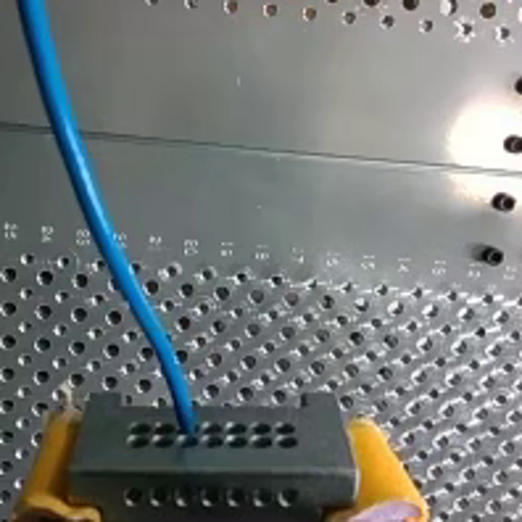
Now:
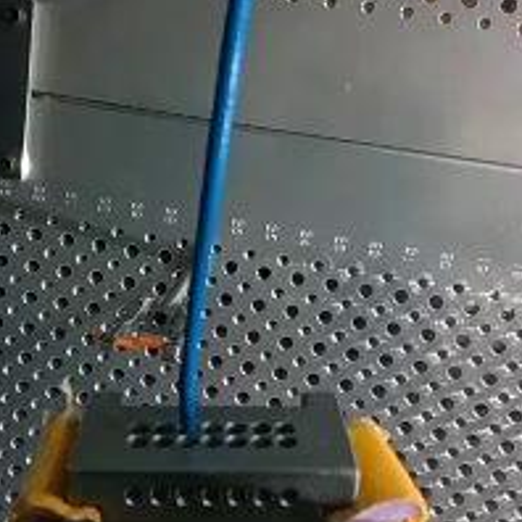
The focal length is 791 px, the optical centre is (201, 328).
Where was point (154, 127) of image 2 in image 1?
out of view
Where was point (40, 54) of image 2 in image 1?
out of view
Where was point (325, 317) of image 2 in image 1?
[80, 315]
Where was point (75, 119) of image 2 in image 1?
out of view
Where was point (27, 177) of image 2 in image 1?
out of view
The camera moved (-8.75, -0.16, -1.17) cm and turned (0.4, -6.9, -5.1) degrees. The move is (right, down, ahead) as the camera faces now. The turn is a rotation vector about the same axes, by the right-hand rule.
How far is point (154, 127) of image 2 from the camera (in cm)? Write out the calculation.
Match in image 1: out of view, so can't triangulate
Depth by eye: about 45.0 cm
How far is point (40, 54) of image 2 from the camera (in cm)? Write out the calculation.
Match in image 1: out of view, so can't triangulate
Depth by eye: about 44.7 cm
